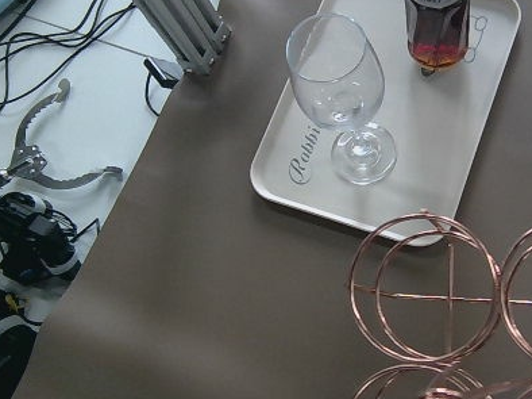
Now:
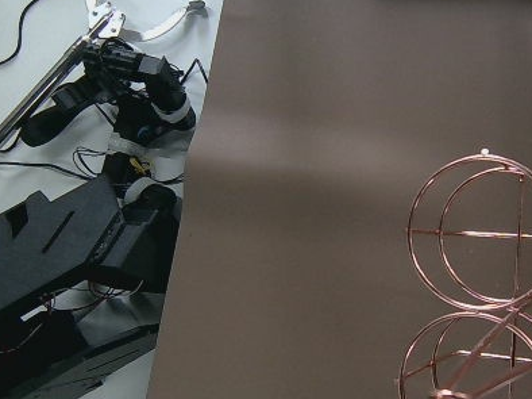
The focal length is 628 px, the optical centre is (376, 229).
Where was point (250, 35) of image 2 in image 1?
[138, 223]
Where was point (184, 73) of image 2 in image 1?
[78, 231]
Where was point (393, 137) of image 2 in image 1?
[236, 351]
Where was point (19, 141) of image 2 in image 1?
out of view
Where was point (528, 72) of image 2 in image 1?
[367, 323]
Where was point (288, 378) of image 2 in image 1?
out of view
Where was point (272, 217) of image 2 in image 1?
[106, 398]
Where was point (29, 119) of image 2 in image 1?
out of view
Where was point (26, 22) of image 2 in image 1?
out of view
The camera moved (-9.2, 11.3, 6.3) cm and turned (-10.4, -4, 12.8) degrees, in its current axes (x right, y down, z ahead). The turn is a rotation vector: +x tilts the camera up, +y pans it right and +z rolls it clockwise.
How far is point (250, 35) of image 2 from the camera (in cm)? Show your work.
Same point in image 1: (138, 223)
Lens distortion: small
Without the rotation = (138, 223) rotated by (10.4, 4, -12.8) degrees = (176, 158)
Shift in y = 158 − 35 = 123 px
Pixels from centre = 158 − 229 = -71 px
Depth = (focal length × move down − pixels from centre × move ahead) ÷ shift = (628 × 11.3 − (-71) × 6.3) ÷ 123 = (7096.4 − (-447.3)) ÷ 123 = 7543.7 ÷ 123 = 61.3 cm
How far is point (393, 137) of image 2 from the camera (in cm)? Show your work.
Same point in image 1: (236, 351)
Lens distortion: small
Without the rotation = (236, 351) rotated by (10.4, 4, -12.8) degrees = (301, 258)
Shift in y = 258 − 137 = 121 px
Pixels from centre = 258 − 229 = 29 px
Depth = (focal length × move down − pixels from centre × move ahead) ÷ shift = (628 × 11.3 − 29 × 6.3) ÷ 121 = (7096.4 − 182.7) ÷ 121 = 6913.7 ÷ 121 = 57.1 cm
